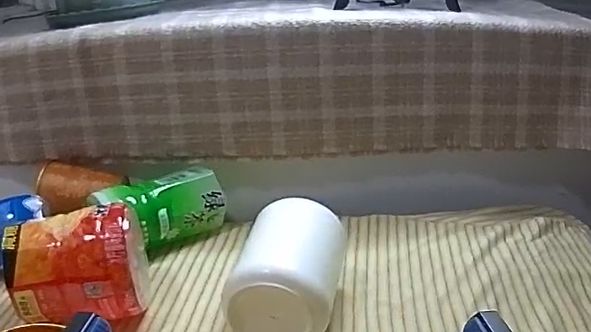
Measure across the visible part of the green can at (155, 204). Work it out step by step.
Real span ≈ 6.0 cm
Endpoints: (150, 179), (166, 246)
Apparent span = sqrt((166 - 150)^2 + (246 - 179)^2) = 69 px
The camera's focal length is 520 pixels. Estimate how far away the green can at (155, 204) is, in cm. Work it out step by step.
Distance = focal length * real span / apparent span = 520 * 6.0 / 69 = 45.2 cm
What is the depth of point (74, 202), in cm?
45.6
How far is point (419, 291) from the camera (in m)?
0.373
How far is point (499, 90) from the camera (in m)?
0.458
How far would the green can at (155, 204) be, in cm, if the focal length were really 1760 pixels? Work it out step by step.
Distance = focal length * real span / apparent span = 1760 * 6.0 / 69 = 153.0 cm
